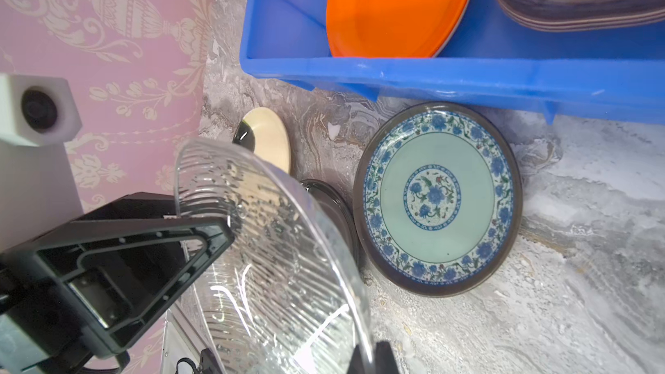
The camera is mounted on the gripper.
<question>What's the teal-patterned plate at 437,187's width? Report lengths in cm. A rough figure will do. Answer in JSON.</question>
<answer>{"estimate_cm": 15}</answer>
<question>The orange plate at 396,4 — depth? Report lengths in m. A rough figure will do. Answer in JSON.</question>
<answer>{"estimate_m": 0.25}</answer>
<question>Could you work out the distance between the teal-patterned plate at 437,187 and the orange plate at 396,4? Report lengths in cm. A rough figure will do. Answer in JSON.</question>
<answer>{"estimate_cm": 16}</answer>
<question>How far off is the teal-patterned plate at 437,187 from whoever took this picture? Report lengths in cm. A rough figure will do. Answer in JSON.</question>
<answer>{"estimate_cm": 24}</answer>
